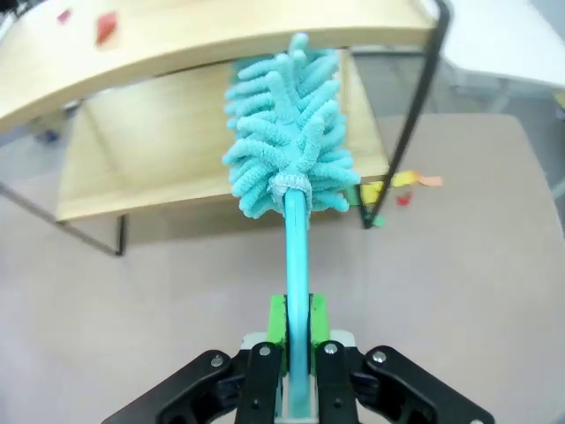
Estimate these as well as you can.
In this photo, of the teal fluffy duster seen at (x=287, y=133) and point (x=484, y=337), the one closer to the camera is the teal fluffy duster seen at (x=287, y=133).
Of point (x=124, y=29) and point (x=106, y=302), the one farther from the camera is point (x=106, y=302).
From where the picture was taken, point (x=214, y=381) is about 3.7 in away.
The estimated distance from point (x=544, y=200) to the teal fluffy duster seen at (x=287, y=133) is 22.8 in.
The depth of point (x=493, y=250) is 17.0 in.
Comparing point (x=544, y=200) and point (x=198, y=83), the smaller distance from the camera belongs to point (x=198, y=83).
